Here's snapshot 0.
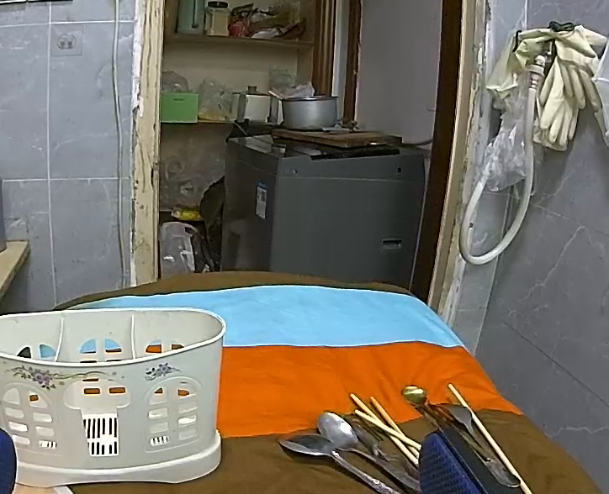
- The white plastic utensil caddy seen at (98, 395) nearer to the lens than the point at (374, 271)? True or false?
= true
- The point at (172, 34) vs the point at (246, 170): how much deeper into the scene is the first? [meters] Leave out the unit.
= 0.41
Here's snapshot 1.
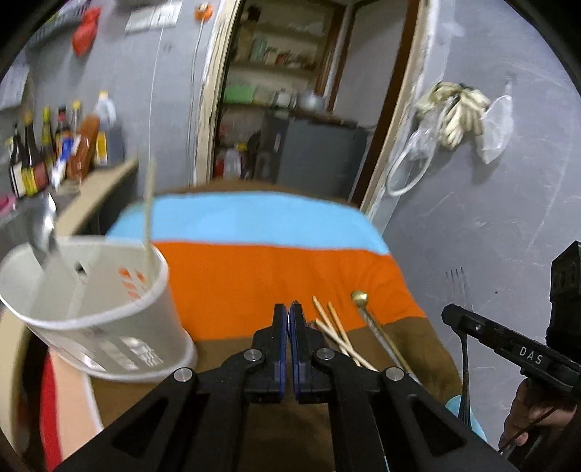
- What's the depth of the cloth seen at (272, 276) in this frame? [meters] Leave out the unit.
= 0.30
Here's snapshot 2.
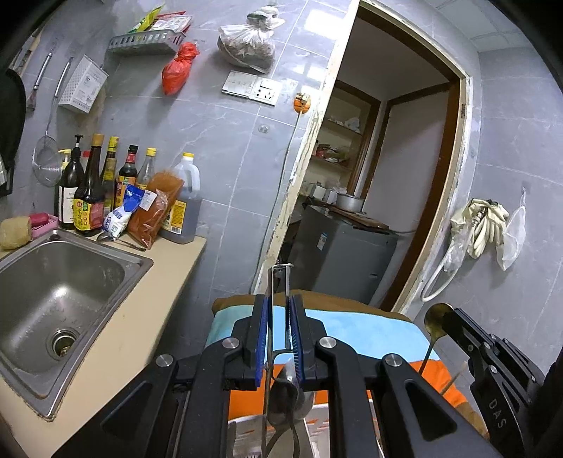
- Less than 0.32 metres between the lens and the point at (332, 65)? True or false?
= false
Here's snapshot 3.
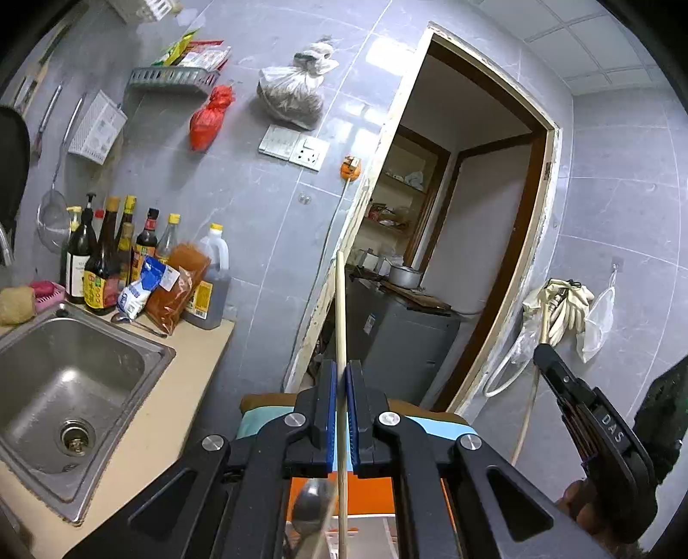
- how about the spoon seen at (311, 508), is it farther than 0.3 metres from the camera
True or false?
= false
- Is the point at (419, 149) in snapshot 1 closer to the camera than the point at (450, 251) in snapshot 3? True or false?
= true
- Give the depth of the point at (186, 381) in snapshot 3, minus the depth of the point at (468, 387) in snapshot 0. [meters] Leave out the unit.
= -0.17
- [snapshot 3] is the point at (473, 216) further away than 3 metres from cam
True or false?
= false
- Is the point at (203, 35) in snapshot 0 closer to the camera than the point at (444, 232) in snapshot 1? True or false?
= false
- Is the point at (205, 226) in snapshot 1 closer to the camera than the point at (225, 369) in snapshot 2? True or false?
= false
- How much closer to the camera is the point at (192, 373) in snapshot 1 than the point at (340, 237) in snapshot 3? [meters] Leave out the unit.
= 0.64
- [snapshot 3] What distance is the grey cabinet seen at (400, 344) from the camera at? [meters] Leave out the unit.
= 1.25
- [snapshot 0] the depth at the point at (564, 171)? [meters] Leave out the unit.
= 1.00
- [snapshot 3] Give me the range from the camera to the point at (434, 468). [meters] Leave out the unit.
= 0.06
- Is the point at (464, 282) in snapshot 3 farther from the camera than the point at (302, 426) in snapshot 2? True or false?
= true
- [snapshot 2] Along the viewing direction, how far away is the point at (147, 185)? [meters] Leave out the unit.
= 0.53
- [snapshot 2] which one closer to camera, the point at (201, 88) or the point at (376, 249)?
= point at (201, 88)
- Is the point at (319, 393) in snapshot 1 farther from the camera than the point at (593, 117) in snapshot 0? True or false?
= false
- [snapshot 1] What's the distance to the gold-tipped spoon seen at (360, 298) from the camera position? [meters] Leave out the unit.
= 0.31
